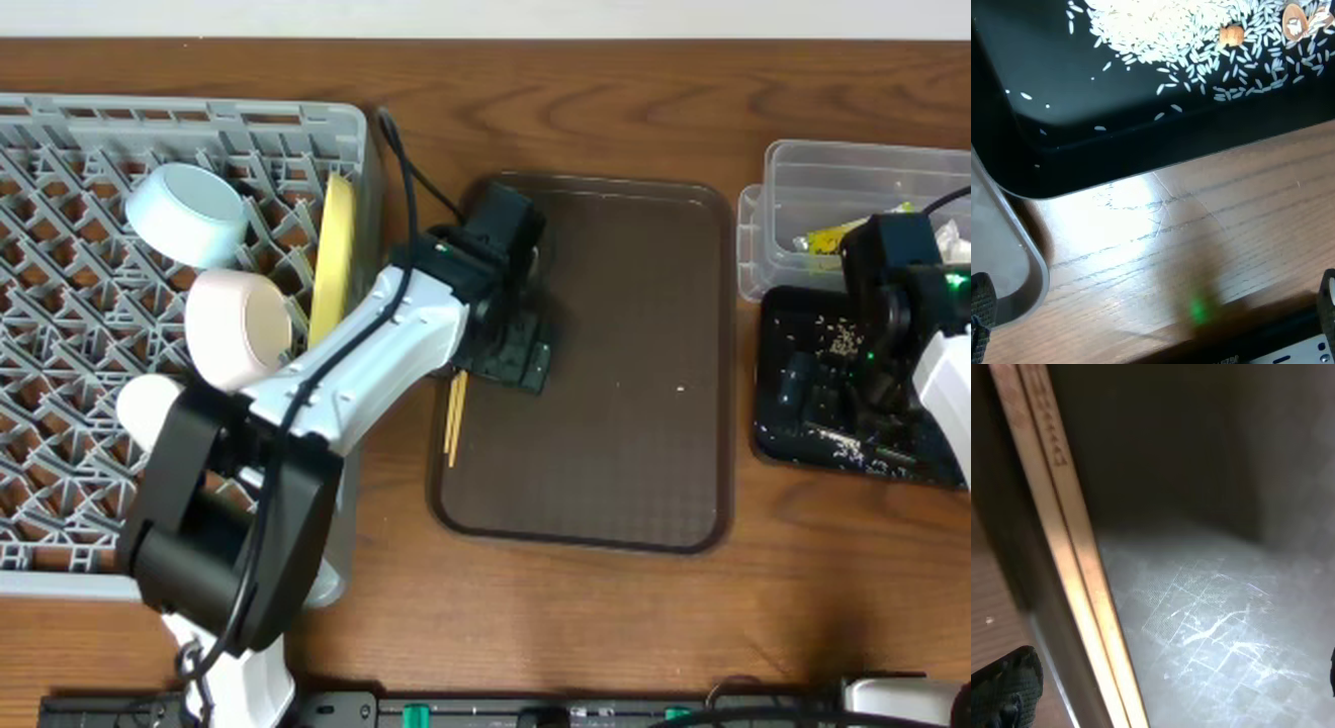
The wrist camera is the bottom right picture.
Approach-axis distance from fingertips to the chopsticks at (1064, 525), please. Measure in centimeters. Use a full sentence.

Along where the gripper points, the separation between its tips and the chopsticks at (1064, 525) is 4.0 centimeters.

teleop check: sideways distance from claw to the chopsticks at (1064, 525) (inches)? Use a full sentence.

With respect to the gripper tips, the lateral displacement of the chopsticks at (1064, 525) is 1.7 inches left.

